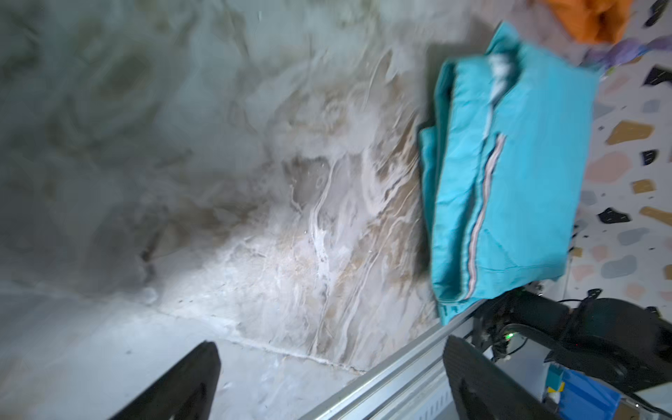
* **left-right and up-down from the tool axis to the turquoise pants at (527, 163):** right 9 in / up 1 in
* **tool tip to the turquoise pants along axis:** 8 in
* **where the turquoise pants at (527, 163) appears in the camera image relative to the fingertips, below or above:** above
